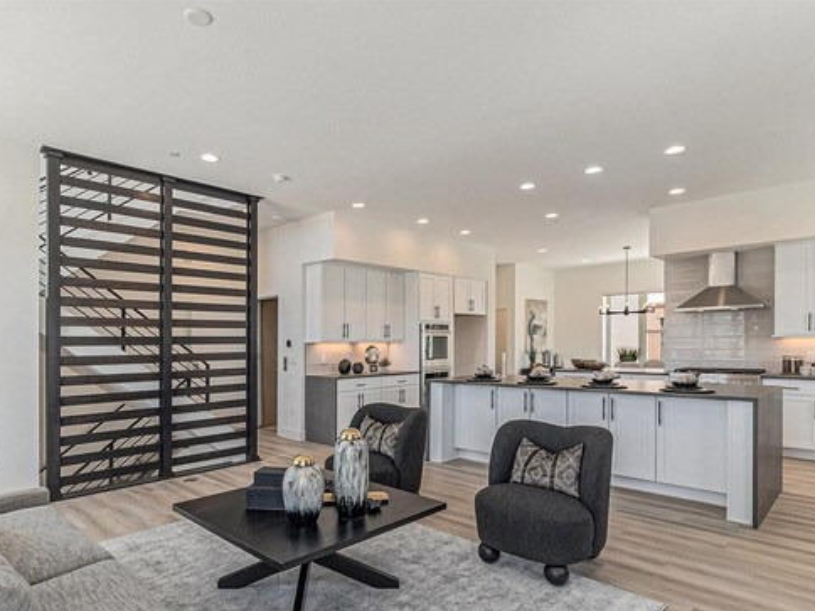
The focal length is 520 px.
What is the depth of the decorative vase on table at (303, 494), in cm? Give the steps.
Edge pixels: (303, 454), (303, 526)
True size ≈ 33.0 cm
Apparent size = 526 - 454 = 72 px
Distance = focal length · true size / apparent size = 520 · 33.0 / 72 = 238.3 cm
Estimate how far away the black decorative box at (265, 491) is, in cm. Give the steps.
Edge pixels: (265, 466), (265, 511)
True size ≈ 22.4 cm
Apparent size = 511 - 466 = 45 px
Distance = focal length · true size / apparent size = 520 · 22.4 / 45 = 258.8 cm
